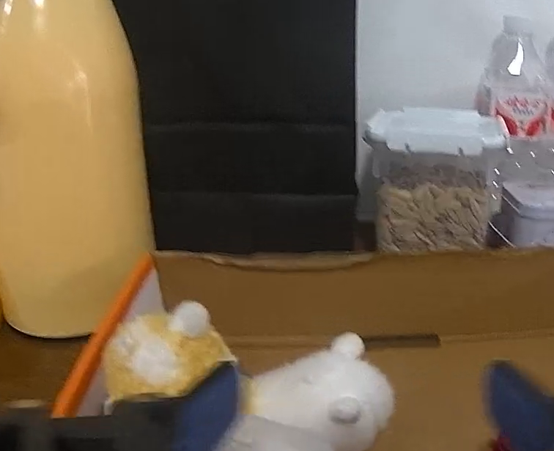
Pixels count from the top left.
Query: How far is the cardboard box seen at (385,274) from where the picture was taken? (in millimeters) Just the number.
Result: 347
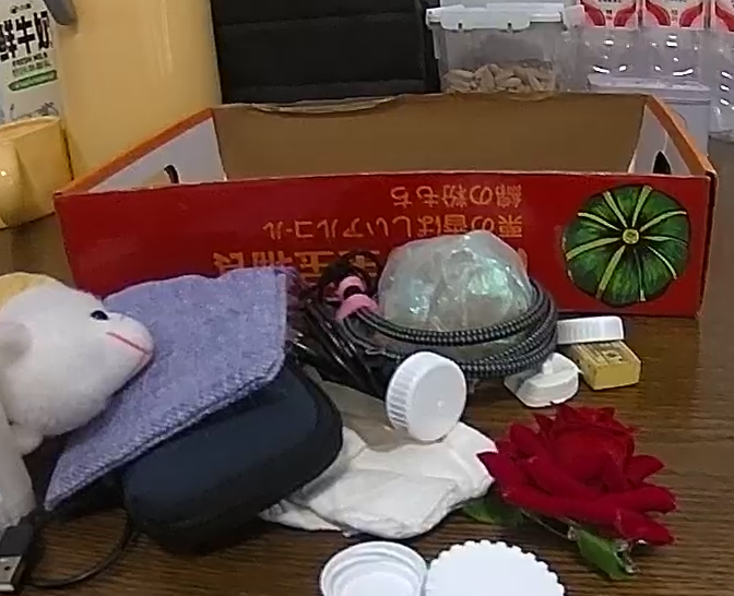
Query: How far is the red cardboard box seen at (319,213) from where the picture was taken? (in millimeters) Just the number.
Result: 384
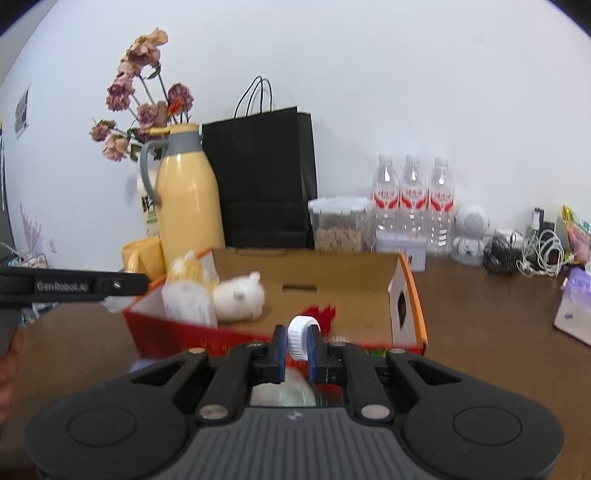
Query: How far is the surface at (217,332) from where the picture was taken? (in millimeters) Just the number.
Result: 244
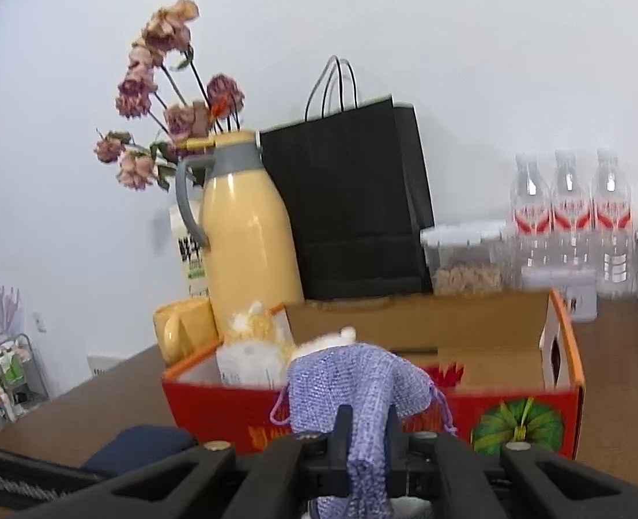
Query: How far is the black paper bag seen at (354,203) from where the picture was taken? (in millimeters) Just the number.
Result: 644
